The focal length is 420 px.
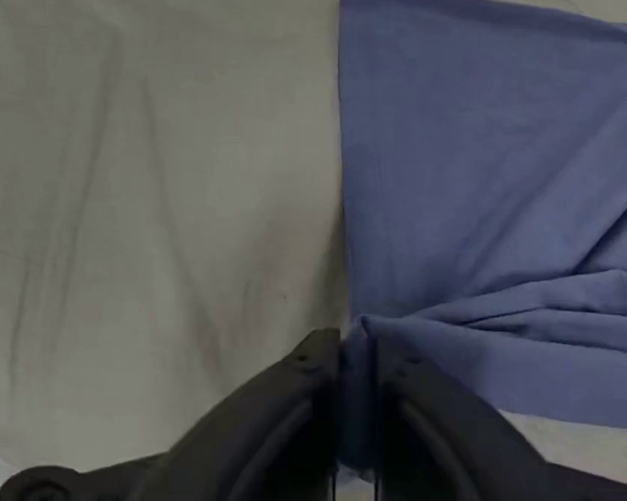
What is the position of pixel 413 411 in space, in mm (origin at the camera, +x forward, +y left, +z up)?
(80, -19, -33)

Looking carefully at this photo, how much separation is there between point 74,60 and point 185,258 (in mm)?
193

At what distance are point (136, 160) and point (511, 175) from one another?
211 mm

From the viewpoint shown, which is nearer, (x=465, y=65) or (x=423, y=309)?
(x=423, y=309)

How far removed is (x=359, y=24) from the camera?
0.896 ft

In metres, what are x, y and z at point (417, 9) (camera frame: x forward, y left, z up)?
(0.281, -0.079, 0.184)

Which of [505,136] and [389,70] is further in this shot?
[389,70]

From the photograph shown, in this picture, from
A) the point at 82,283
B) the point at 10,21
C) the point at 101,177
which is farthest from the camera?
the point at 10,21

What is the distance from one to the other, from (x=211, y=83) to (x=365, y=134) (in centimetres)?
10.7

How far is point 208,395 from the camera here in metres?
0.18

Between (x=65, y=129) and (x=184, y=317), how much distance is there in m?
0.15

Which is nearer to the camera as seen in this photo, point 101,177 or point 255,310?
point 255,310

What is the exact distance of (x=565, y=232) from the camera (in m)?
0.19

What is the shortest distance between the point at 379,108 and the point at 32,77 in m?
0.26

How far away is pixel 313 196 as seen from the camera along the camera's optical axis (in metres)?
0.22

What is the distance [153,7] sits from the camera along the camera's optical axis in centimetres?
29.1

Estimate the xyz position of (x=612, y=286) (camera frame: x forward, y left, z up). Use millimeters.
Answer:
(169, -140, -24)

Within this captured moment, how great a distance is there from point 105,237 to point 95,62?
5.74 inches

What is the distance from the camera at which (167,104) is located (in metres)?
0.24

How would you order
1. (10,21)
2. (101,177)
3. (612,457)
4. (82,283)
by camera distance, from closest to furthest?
(612,457)
(82,283)
(101,177)
(10,21)

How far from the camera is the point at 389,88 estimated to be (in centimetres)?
24.3

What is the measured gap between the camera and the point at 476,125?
224 millimetres

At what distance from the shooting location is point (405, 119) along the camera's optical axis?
230mm
